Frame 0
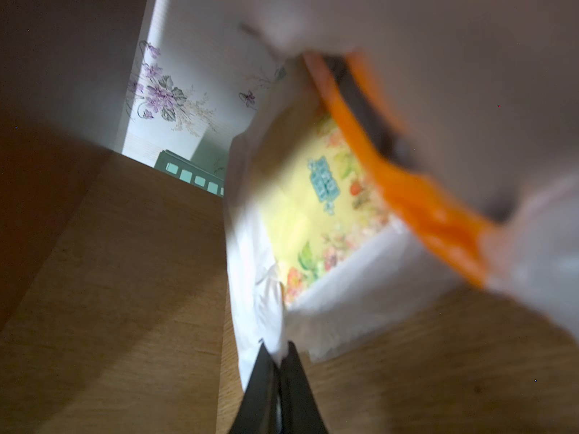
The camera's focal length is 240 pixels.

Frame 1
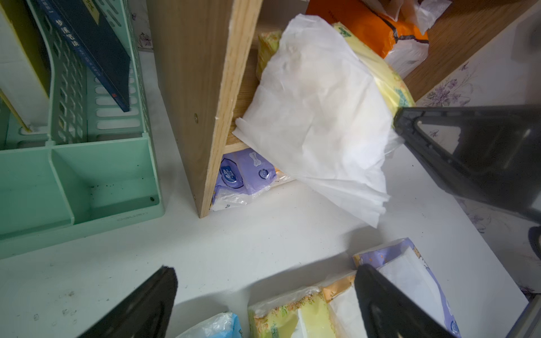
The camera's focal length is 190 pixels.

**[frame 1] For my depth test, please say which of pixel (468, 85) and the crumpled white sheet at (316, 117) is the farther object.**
pixel (468, 85)

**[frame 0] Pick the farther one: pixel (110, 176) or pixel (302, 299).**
pixel (110, 176)

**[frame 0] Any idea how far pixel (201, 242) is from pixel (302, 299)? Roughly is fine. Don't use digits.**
one hundred eighty-three millimetres

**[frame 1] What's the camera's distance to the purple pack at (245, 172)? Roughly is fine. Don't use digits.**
two hundred fifty-nine millimetres

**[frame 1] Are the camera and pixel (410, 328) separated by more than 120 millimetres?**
no

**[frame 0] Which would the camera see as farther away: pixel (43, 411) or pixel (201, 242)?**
pixel (201, 242)

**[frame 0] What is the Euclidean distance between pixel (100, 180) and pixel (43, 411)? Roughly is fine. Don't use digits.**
one hundred sixty-one millimetres

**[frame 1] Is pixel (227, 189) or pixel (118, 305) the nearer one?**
pixel (118, 305)

